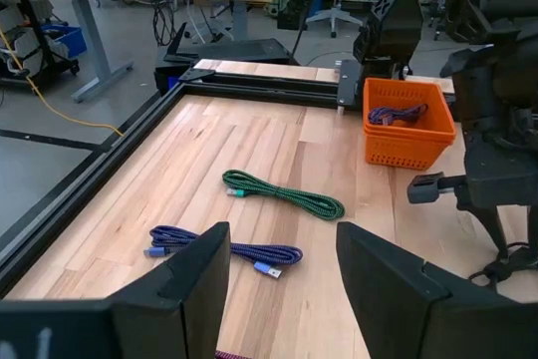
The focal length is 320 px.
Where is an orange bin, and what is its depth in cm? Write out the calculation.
Pixel: (407, 145)
Endpoints: (364, 120), (454, 129)
Apparent span = sqrt((454 - 364)^2 + (129 - 120)^2) = 90 px
True span ≈ 11.6 cm
Depth = focal length * true span / apparent span = 320 * 11.6 / 90 = 41.2 cm
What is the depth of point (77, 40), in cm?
323.9
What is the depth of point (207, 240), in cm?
9.0
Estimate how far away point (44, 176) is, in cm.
190.6
